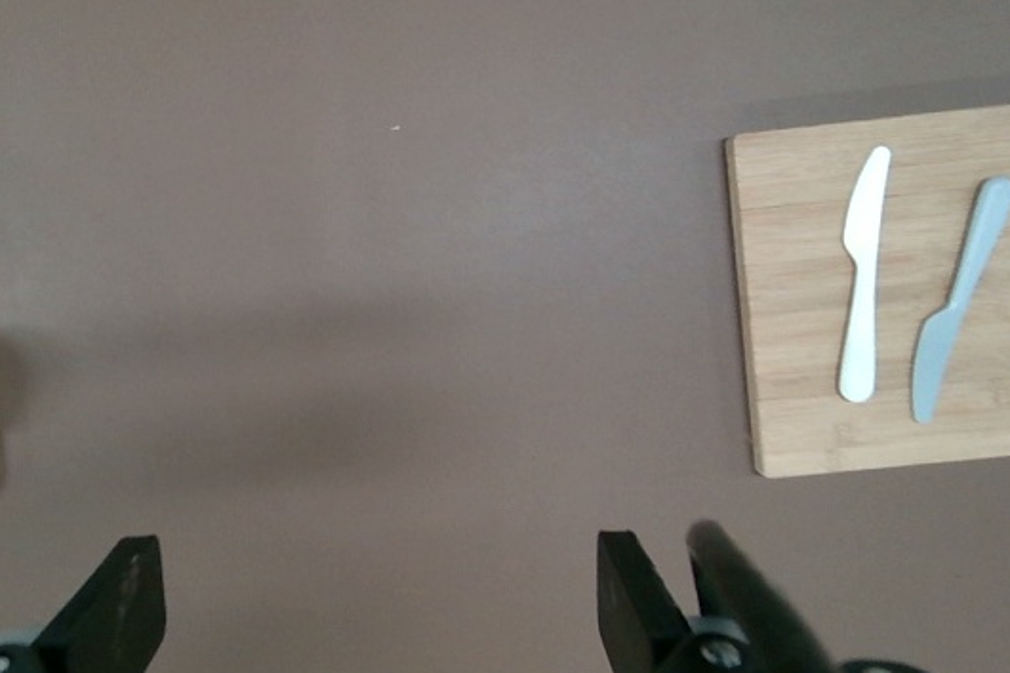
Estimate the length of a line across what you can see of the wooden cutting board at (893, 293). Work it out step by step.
Actual size ~ 23.9 cm
Endpoints: (878, 121), (909, 465)
Size in pixels = sqrt((909 - 878)**2 + (465 - 121)**2) = 345 px
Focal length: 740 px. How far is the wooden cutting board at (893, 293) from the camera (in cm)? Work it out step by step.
Depth = focal length * actual size / size in pixels = 740 * 23.9 / 345 = 51.3 cm
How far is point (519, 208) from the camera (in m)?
0.521
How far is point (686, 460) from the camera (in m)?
0.525
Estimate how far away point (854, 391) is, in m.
0.504
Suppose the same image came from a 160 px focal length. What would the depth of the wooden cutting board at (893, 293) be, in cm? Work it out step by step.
Depth = focal length * actual size / size in pixels = 160 * 23.9 / 345 = 11.1 cm
